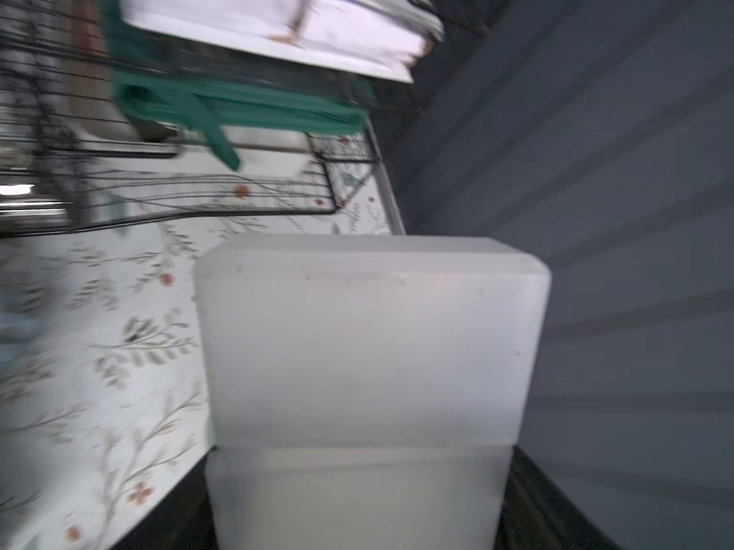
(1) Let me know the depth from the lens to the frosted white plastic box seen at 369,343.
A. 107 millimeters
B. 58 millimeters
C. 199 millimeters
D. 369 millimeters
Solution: B
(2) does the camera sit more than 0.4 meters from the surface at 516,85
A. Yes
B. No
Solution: B
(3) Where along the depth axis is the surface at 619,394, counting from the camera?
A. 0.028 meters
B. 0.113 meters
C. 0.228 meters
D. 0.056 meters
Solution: C
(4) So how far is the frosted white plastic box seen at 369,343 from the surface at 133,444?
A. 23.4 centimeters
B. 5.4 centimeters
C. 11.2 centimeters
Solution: A
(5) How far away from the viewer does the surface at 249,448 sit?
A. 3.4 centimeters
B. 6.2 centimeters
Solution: B
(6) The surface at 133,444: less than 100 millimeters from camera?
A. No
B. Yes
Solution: A
